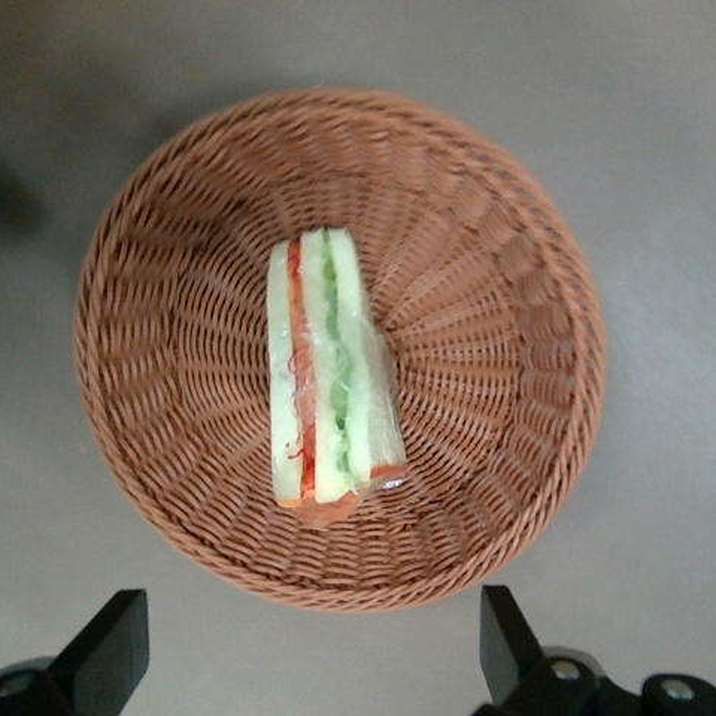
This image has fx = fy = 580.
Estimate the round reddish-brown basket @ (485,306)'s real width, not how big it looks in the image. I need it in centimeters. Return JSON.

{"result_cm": 28.8}

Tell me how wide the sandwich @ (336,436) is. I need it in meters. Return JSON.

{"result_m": 0.059}

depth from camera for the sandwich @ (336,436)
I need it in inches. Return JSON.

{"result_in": 10.2}

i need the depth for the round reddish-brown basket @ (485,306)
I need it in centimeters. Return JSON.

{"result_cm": 33.5}

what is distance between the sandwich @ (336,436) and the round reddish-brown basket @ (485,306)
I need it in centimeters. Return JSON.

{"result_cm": 12.7}

